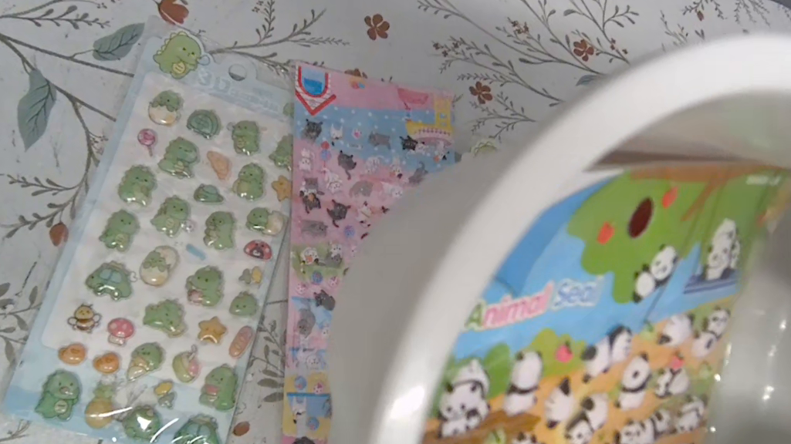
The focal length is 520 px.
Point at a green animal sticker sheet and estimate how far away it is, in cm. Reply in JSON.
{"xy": [130, 370], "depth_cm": 23.6}
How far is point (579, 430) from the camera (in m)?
0.12
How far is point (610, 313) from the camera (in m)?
0.12
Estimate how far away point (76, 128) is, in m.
0.26
